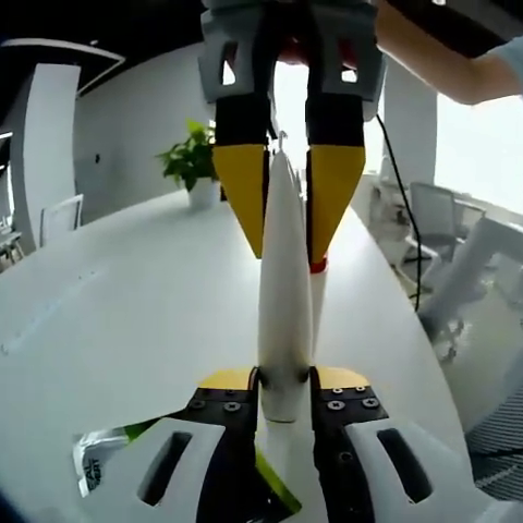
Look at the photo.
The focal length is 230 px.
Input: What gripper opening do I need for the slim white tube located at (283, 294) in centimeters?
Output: 1.9cm.
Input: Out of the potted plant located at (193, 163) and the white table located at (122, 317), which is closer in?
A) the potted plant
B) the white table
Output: B
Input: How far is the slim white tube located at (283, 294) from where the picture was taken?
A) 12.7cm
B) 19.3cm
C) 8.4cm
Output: C
